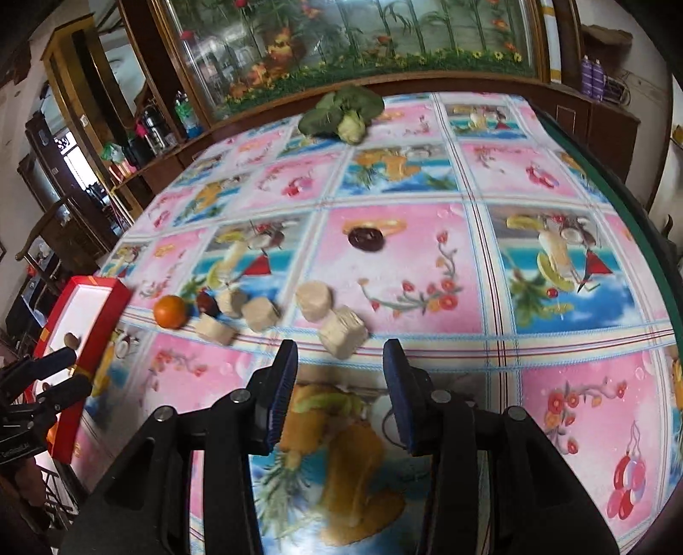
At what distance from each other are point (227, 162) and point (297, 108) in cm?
83.6

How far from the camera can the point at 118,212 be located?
1579 millimetres

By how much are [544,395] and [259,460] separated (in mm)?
163

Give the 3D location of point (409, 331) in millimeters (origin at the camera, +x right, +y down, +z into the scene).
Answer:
(42, 30, 151)

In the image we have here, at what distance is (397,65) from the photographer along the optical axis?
0.87m

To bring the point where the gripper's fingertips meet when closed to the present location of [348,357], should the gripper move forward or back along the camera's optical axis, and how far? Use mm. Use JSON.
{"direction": "forward", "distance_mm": 21}

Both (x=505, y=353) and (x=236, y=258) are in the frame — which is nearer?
(x=505, y=353)

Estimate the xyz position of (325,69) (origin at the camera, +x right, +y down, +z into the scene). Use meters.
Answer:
(-0.065, -1.020, 0.960)

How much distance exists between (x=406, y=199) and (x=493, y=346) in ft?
0.51

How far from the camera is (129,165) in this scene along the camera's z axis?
1230 mm

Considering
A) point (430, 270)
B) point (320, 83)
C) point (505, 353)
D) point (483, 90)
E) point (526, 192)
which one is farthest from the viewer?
point (320, 83)

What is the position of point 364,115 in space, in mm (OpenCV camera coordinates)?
(40, -255, 347)

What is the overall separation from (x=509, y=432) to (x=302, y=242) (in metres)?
0.21

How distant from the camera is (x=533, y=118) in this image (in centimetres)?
29.1

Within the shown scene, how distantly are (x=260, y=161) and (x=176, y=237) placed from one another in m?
0.20

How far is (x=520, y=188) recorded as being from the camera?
20.5cm

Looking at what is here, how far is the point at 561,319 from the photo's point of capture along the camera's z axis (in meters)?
0.12

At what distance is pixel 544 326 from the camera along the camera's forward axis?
12.3cm

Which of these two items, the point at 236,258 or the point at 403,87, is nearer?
the point at 236,258

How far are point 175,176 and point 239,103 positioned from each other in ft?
1.96

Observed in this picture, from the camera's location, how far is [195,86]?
1.00 metres

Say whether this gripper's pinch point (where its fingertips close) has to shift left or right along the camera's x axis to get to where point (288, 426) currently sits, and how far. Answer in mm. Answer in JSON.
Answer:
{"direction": "left", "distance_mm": 29}

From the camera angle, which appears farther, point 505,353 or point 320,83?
point 320,83

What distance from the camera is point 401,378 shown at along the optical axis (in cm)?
8.6

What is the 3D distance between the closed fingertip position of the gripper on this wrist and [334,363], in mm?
24

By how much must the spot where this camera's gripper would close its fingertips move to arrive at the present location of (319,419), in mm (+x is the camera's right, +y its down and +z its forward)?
(-11, 39, 0)

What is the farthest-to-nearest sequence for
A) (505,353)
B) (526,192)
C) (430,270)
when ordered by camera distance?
(526,192) → (430,270) → (505,353)
